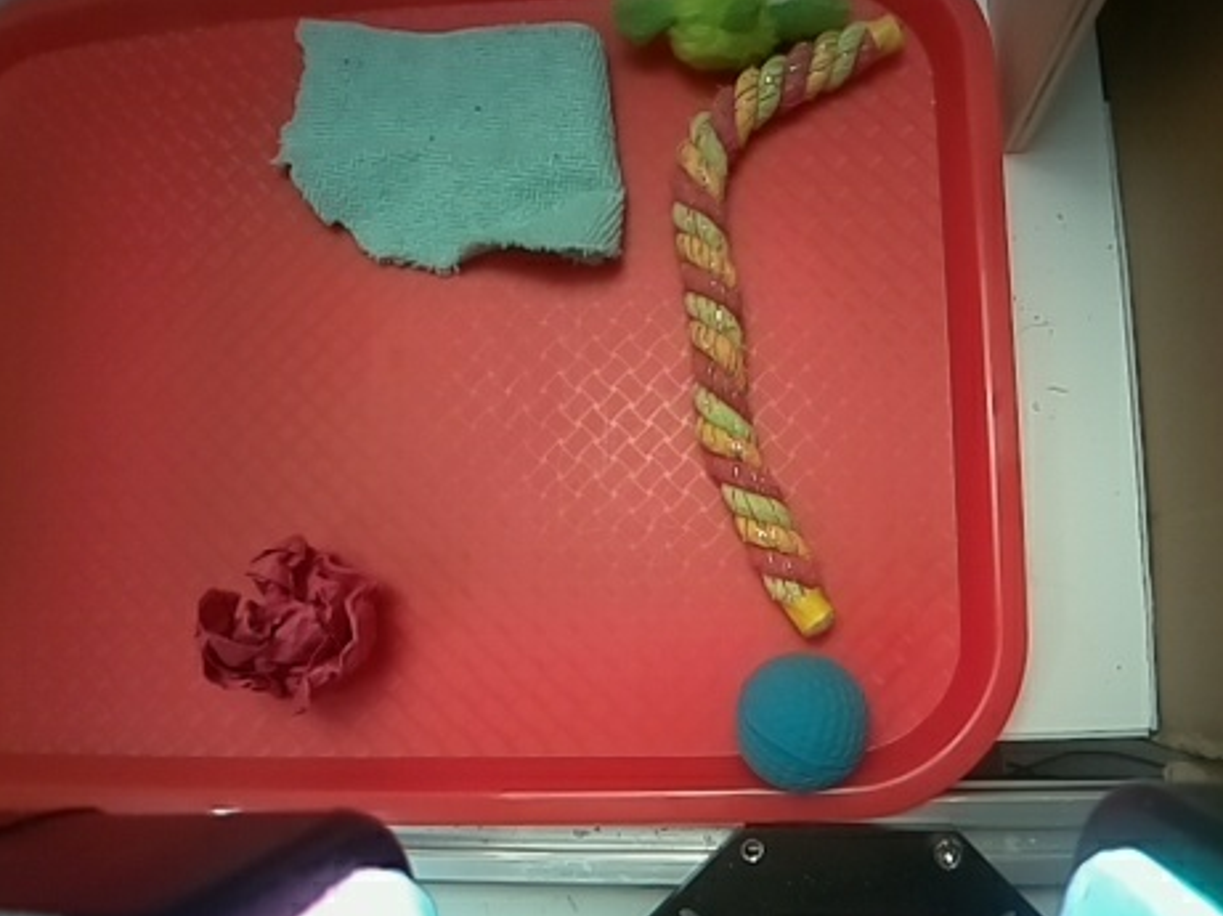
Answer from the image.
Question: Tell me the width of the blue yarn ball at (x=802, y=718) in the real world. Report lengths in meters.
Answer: Something like 0.038 meters.

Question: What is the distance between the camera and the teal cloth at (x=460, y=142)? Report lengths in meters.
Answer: Maybe 0.294 meters.

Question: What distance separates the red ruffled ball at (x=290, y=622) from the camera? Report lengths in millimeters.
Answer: Approximately 263 millimeters.

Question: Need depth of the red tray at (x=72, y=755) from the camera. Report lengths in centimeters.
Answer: Its depth is about 28.7 centimeters.

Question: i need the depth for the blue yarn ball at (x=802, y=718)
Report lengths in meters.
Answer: 0.247 meters or so.

